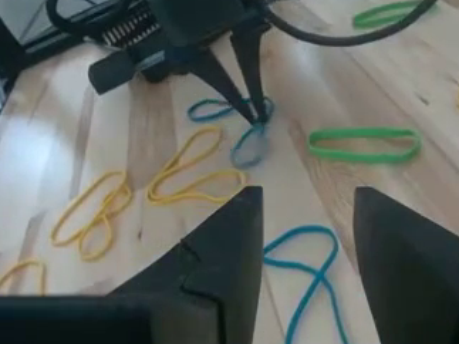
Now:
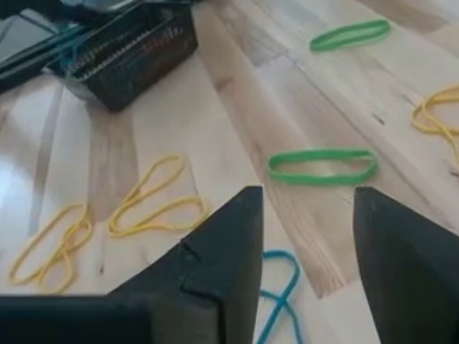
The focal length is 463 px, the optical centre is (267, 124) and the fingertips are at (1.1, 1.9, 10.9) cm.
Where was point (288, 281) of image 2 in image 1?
[326, 256]
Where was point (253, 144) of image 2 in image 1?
[293, 120]
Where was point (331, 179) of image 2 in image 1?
[373, 157]
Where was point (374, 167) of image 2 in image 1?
[417, 147]
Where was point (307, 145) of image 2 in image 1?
[348, 123]
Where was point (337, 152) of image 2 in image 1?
[379, 131]
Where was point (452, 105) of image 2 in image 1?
out of view
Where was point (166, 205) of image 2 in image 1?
[204, 176]
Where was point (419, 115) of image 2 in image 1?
out of view
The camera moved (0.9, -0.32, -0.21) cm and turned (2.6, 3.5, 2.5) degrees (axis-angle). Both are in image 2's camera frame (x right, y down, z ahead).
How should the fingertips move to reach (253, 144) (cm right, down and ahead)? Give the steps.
In image 1: (293, 120)
Lens distortion: small
Without the rotation = (293, 120) rotated by (-2.6, -3.5, -2.5) degrees = (265, 140)
Disparity in x = 265 − 253 = 12 px
Pixels from centre = 265 − 267 = -2 px
Depth = (focal length × move right − pixels from centre × move ahead) / disparity = (463 × 0.9 − (-2) × (-0.21)) / 12 = (416.7 − 0.42) / 12 = 416.28 / 12 = 34.7 cm
Right of the camera = (x − centre x) × depth / focal length = (253 − 267) × 34.7 / 463 = -1.0 cm
Down from the camera = (y − centre y) × depth / focal length = (144 − 124) × 34.7 / 463 = 1.5 cm
Offset = (right, down, depth) − fingertips = (-1.0, 1.5, 34.7) − (1.1, 1.9, 10.9) = (-2.1, -0.4, 23.8) cm
Between the fingers? no
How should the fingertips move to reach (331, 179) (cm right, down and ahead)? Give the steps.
In image 1: (373, 157)
Lens distortion: small
Without the rotation = (373, 157) rotated by (-2.6, -3.5, -2.5) degrees = (346, 174)
Disparity in x = 346 − 331 = 15 px
Pixels from centre = 346 − 267 = 79 px
Depth = (focal length × move right − pixels from centre × move ahead) / disparity = (463 × 0.9 − 79 × (-0.21)) / 15 = (416.7 − (-16.59)) / 15 = 433.29 / 15 = 28.9 cm
Right of the camera = (x − centre x) × depth / focal length = (331 − 267) × 28.9 / 463 = 4.0 cm
Down from the camera = (y − centre y) × depth / focal length = (179 − 124) × 28.9 / 463 = 3.4 cm
Offset = (right, down, depth) − fingertips = (4.0, 3.4, 28.9) − (1.1, 1.9, 10.9) = (2.9, 1.5, 18.0) cm
Between the fingers? no
